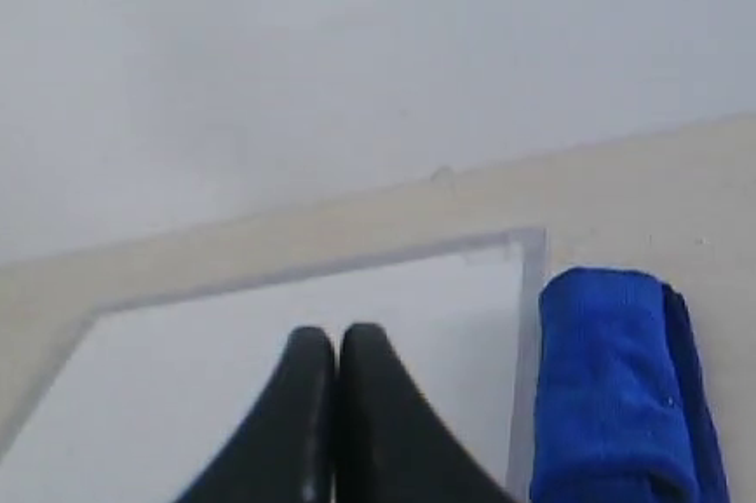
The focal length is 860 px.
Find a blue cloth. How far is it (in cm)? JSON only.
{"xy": [622, 404], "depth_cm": 40.6}
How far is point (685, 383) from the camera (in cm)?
42.8
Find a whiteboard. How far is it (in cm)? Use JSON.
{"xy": [225, 369], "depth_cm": 61.1}
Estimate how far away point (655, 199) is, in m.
0.589
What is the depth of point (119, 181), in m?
0.801
